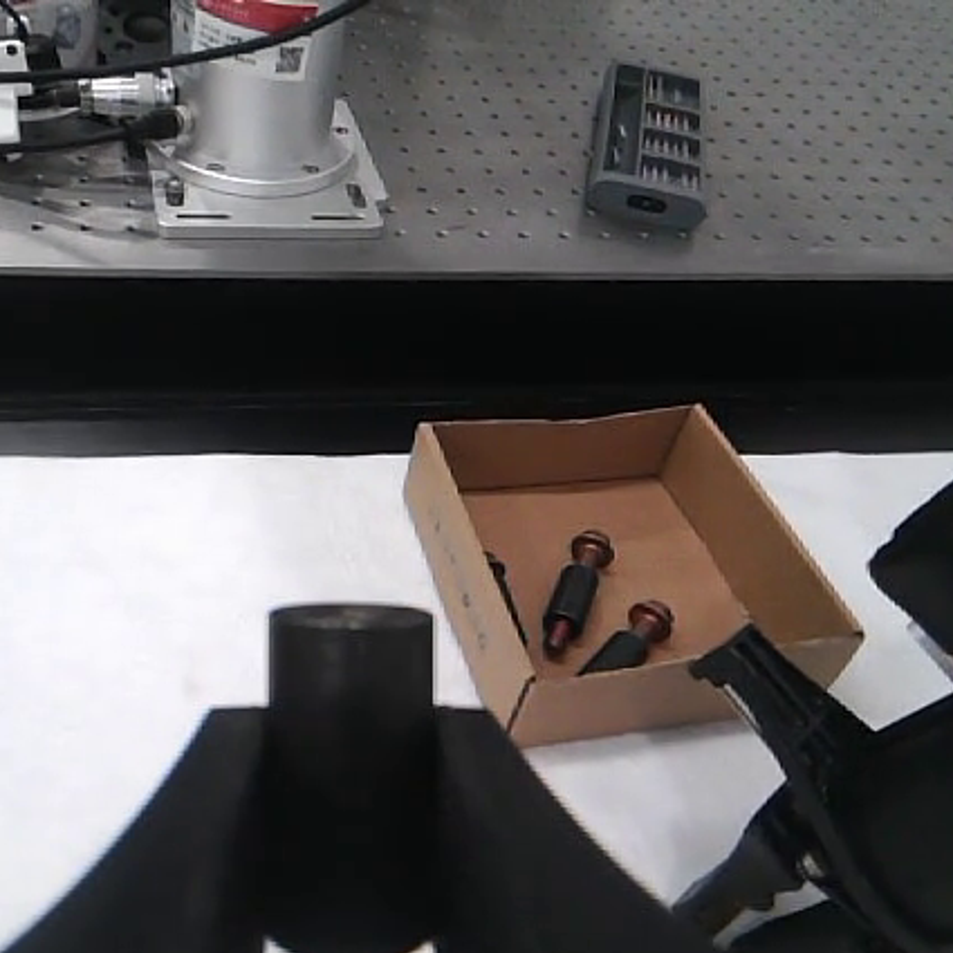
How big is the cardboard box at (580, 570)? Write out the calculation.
Physical span ≈ 15.7 cm
Endpoints: (439, 590), (799, 541)
Span in pixels = √((799 − 439)² + (590 − 541)²) = 363 px
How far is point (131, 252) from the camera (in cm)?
57.4
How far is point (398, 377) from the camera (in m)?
0.64
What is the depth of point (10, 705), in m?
0.43
